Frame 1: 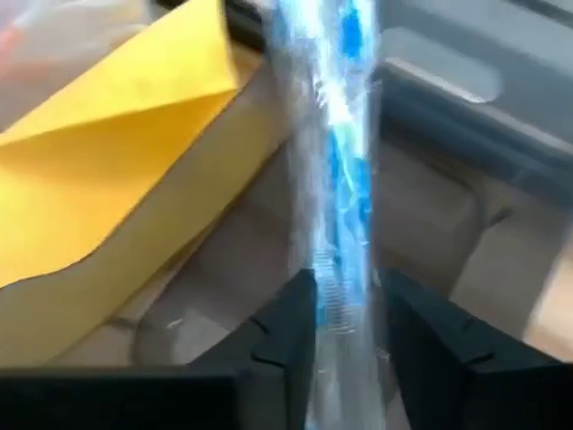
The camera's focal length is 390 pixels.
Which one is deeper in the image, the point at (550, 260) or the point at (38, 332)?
point at (550, 260)
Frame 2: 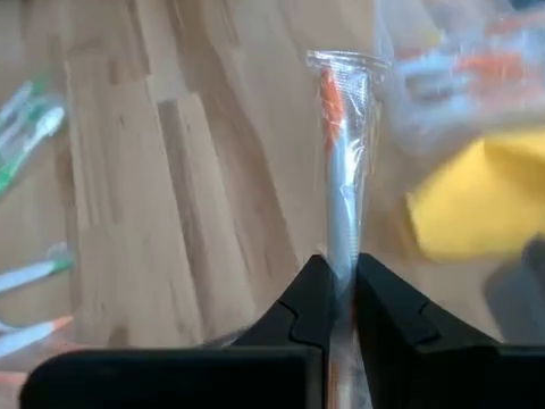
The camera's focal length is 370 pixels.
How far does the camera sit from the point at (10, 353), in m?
0.299
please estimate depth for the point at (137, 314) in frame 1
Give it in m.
0.195
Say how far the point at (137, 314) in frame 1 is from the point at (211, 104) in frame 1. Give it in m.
0.118
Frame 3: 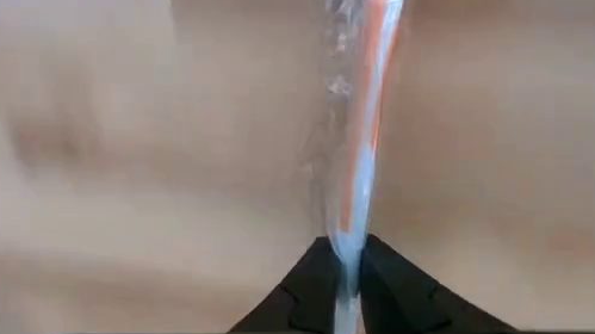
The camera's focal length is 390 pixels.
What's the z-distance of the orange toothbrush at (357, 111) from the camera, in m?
0.093
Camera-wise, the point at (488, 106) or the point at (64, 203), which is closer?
point at (488, 106)
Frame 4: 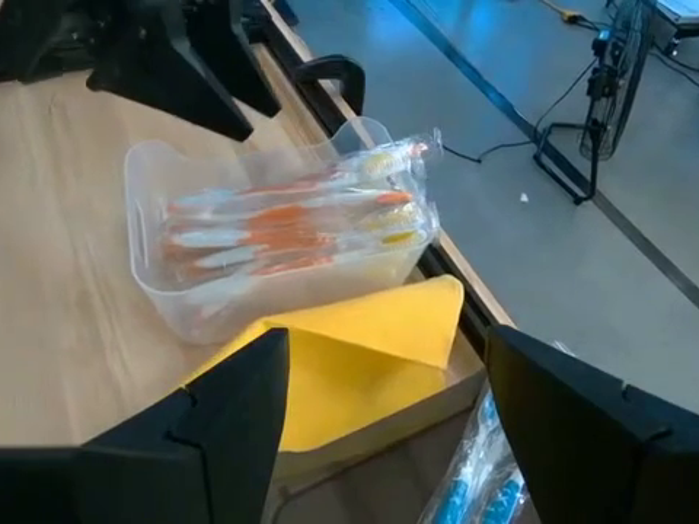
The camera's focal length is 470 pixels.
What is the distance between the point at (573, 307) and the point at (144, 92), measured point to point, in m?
1.525
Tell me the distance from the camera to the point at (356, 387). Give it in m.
0.325
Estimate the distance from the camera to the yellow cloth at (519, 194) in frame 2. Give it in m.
0.297
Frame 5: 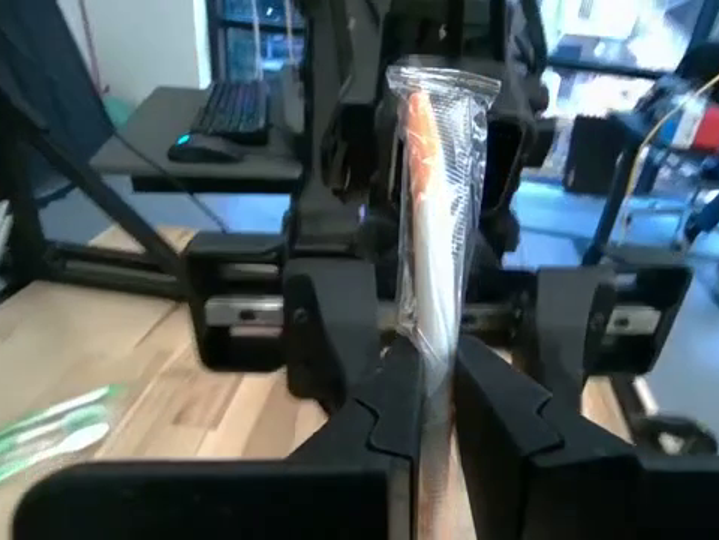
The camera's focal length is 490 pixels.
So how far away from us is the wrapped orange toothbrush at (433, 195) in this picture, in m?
0.099
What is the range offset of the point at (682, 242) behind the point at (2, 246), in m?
2.544
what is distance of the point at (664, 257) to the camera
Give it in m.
0.168
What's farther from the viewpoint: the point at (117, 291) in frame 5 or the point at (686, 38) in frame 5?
point at (686, 38) in frame 5
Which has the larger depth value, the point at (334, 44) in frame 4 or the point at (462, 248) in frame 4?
point at (334, 44) in frame 4
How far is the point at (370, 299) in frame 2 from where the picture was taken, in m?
0.076
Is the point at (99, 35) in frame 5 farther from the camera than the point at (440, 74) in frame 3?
yes
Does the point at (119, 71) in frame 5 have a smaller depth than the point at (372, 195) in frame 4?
no
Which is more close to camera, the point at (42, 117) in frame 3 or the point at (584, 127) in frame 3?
point at (584, 127) in frame 3
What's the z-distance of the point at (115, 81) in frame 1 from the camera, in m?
0.203
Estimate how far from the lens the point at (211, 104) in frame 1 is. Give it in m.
0.220
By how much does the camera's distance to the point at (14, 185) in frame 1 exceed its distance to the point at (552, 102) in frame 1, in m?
0.042
